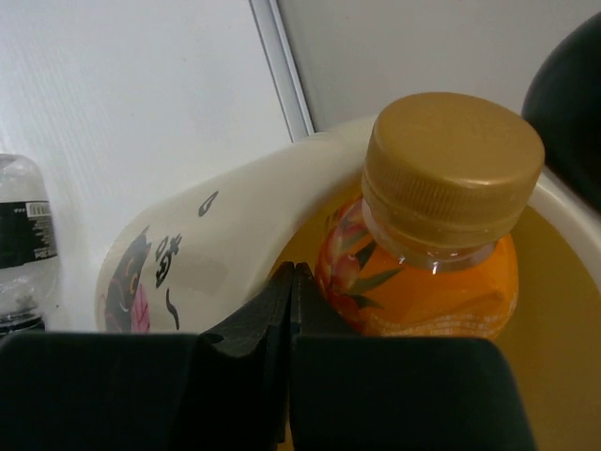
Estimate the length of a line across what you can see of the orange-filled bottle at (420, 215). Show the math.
Actual span ≈ 4.8 cm
Endpoints: (349, 201), (509, 233)
Span in pixels = √((509 - 349)² + (233 - 201)²) = 163 px
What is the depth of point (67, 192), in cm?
31.1
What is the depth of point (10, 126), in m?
0.292
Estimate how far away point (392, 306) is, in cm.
9.9
